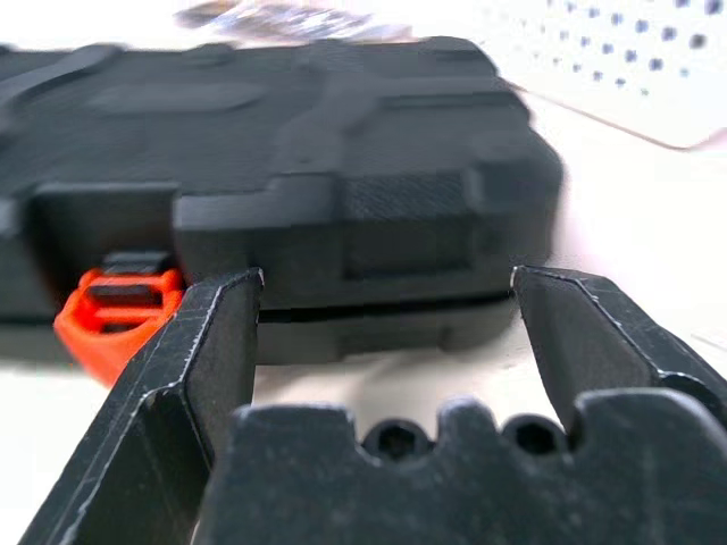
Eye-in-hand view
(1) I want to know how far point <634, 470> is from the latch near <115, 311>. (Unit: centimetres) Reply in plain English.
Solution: 11.2 centimeters or so.
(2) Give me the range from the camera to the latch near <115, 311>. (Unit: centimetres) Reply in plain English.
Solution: The camera is 11.2 centimeters from the latch near <115, 311>.
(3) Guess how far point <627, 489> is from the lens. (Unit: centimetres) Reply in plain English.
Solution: Close to 4.3 centimeters.
